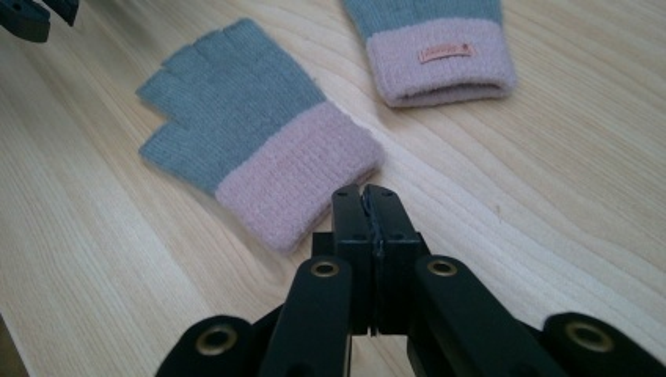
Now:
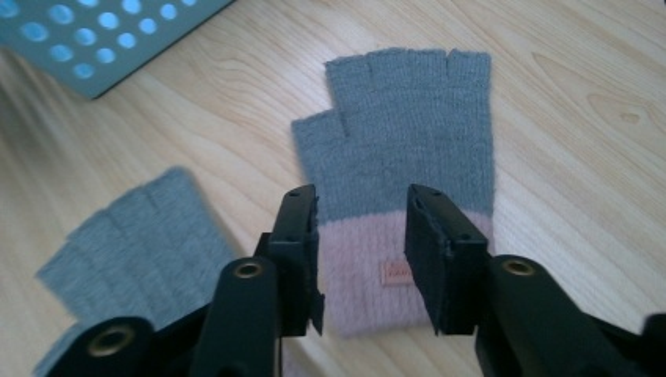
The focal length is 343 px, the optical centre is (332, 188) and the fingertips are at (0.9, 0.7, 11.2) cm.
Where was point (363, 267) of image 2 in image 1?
[405, 54]
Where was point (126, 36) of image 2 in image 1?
out of view
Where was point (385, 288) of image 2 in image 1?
[423, 64]
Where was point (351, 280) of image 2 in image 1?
[397, 59]
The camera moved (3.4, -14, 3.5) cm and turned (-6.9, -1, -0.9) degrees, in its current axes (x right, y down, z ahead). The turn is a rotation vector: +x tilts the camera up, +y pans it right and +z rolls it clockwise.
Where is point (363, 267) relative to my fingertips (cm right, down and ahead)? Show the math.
Match in image 1: (405, 54)
Lens distortion: small
Without the rotation = (405, 54) rotated by (6.9, 1, 0.9) degrees = (418, 4)
Parallax in y = 4 − 267 = -263 px
Pixels from centre = 4 − 188 = -184 px
Depth = (focal length × move down − pixels from centre × move ahead) ÷ parallax = (343 × (-14) − (-184) × 3.5) ÷ (-263) = (-4802 − (-644)) ÷ (-263) = -4158 ÷ (-263) = 15.8 cm
Right of the camera = (x − centre x) × depth ÷ focal length = (363 − 332) × 15.8 ÷ 343 = 1.4 cm
Down from the camera = (y − centre y) × depth ÷ focal length = (267 − 188) × 15.8 ÷ 343 = 3.6 cm
Offset = (right, down, depth) − fingertips = (1.4, 3.6, 15.8) − (0.9, 0.7, 11.2) = (0.5, 2.9, 4.6) cm
Between the fingers? no
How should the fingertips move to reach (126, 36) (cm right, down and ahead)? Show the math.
Match in image 1: out of view, so can't triangulate
Depth by eye ≈ 20.1 cm
Right of the camera ≈ -12.2 cm
Down from the camera ≈ -9.0 cm
Offset = (right, down, depth) − fingertips = (-12.2, -9.0, 20.1) − (0.9, 0.7, 11.2) = (-13.1, -9.7, 8.9) cm
Between the fingers? no
